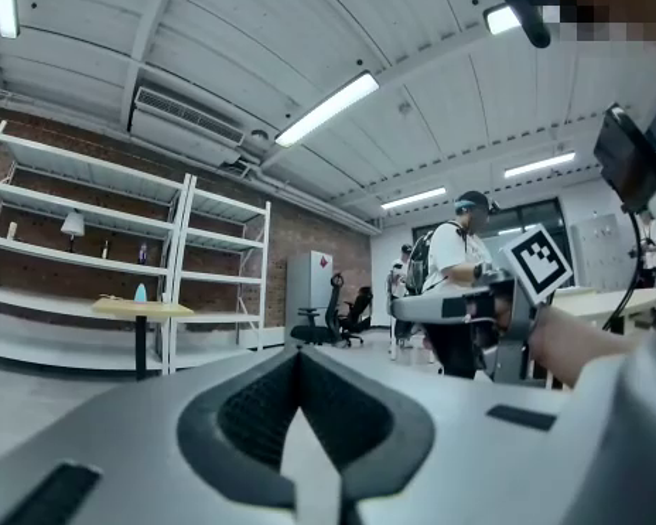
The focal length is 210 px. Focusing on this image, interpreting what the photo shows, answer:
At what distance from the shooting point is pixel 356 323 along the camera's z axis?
11.856 feet

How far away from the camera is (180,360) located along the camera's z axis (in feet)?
5.53

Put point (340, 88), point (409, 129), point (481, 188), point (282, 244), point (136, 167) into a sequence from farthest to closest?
point (481, 188) → point (282, 244) → point (409, 129) → point (136, 167) → point (340, 88)

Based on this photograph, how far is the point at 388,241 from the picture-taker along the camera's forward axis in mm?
5748

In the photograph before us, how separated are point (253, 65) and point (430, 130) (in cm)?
231.4

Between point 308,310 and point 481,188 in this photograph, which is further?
point 481,188

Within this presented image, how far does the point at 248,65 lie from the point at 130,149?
1758mm

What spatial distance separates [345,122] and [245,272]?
245.3 centimetres

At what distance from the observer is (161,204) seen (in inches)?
80.29

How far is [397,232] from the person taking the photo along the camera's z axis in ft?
18.42

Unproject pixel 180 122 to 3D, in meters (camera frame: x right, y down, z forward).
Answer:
(-1.618, -1.548, 1.738)

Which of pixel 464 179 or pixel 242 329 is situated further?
pixel 464 179

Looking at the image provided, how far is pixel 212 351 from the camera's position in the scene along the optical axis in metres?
2.14

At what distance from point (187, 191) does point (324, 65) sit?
1832 millimetres

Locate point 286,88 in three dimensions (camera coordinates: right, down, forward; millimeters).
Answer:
(-393, -1804, 1774)

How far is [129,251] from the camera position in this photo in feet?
5.81

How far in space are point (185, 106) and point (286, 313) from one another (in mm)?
3090

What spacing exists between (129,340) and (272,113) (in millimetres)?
3084

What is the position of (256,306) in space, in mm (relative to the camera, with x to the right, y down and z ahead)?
(-1048, 667, 3048)

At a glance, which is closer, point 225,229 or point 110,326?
point 110,326

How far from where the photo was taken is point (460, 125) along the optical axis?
7.572 ft

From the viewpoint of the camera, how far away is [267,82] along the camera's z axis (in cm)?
167.2

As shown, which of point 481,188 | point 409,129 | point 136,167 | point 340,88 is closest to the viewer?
point 340,88
